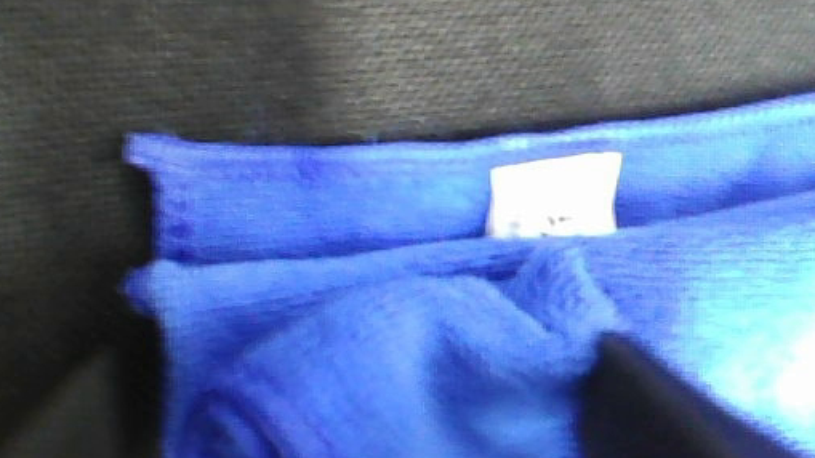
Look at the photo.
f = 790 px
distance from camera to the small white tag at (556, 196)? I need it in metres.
0.133 metres
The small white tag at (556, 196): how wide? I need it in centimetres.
1.3 centimetres
